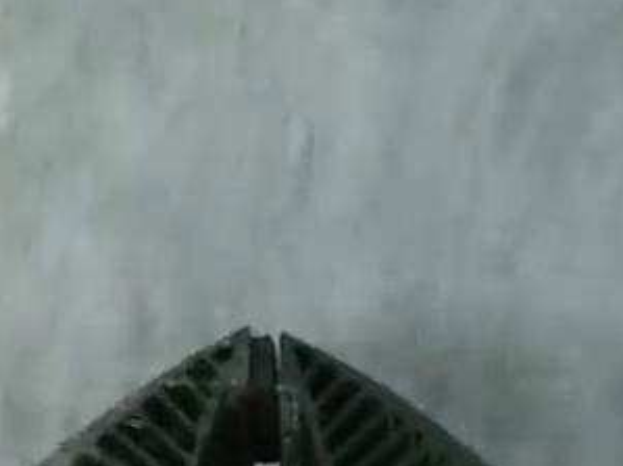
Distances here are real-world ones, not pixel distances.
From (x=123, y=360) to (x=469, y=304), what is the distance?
0.057 meters

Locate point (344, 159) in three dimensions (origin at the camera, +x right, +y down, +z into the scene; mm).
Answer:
(6, -12, 158)

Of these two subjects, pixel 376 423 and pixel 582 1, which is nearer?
pixel 376 423

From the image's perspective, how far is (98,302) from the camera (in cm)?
15.1

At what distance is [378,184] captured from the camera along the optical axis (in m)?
0.158

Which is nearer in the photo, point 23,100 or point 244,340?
point 244,340

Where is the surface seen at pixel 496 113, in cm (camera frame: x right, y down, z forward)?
(3.2, -2.1, 16.2)

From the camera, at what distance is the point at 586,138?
16.2cm

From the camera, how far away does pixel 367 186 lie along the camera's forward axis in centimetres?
15.8

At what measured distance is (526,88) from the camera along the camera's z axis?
16.3cm

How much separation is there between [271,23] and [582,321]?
73 mm

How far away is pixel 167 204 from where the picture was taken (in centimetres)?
15.5

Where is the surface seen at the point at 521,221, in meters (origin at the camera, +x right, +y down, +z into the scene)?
(0.036, -0.002, 0.159)

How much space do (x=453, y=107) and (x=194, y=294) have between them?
0.177 feet

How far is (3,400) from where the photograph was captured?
0.147 metres

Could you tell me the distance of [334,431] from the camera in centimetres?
11.2

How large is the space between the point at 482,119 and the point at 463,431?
5.3 centimetres

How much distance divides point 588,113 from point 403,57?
3.4 centimetres

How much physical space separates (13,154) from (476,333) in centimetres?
8.1

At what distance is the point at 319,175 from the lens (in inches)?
6.20

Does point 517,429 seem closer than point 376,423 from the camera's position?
No
